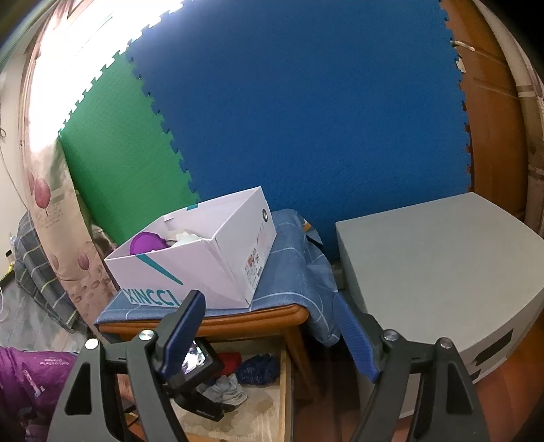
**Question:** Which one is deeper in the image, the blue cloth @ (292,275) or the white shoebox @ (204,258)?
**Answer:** blue cloth

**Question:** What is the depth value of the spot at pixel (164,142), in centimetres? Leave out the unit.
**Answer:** 59

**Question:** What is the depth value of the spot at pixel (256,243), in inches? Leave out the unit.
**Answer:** 14

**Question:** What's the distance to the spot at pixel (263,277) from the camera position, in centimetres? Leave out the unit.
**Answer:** 34

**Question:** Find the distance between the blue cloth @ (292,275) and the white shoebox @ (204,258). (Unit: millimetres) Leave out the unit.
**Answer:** 144

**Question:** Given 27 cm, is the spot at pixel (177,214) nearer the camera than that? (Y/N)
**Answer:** N

